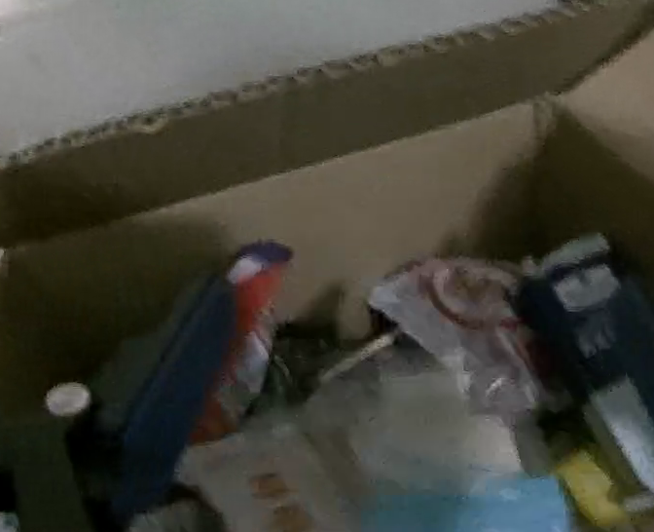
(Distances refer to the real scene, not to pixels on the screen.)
> Work out how far the point at (106, 399) is from the point at (309, 46).
approx. 20.7 cm
> Quick one: the point at (86, 47) nearer the lens than the point at (106, 399)?
no
> Which one is closer up, the point at (309, 46) or the point at (74, 15)?
the point at (74, 15)
> depth from camera for the point at (285, 51)
approx. 25.1 cm
> Figure out whether the point at (212, 365) or the point at (76, 36) is nearer the camera.
the point at (212, 365)
